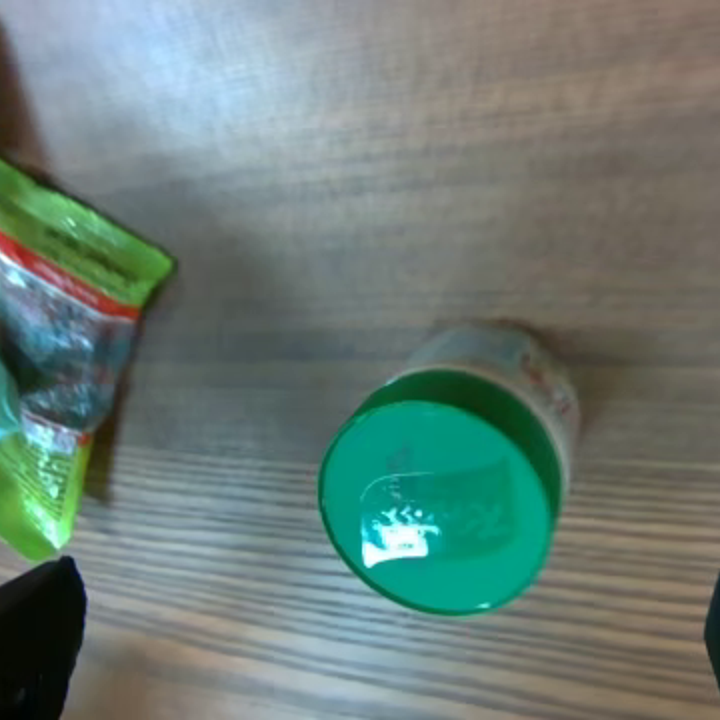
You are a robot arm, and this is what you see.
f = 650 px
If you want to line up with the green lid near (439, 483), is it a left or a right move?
right
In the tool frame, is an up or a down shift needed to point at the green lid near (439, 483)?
down
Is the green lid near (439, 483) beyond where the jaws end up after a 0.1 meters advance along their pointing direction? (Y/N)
N
